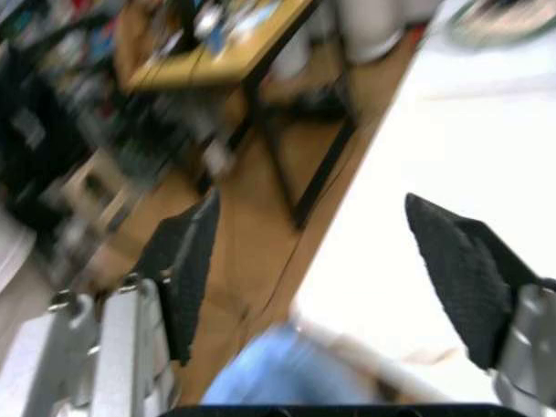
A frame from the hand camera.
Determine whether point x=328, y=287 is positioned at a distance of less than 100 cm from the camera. Yes.
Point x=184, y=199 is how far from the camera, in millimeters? It's 2203 mm away.
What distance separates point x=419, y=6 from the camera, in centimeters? It's 220.0 cm away.
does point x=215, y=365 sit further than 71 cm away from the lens Yes.
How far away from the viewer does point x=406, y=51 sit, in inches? 90.0 in from the camera.
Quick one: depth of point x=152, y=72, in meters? Approximately 1.681 m.
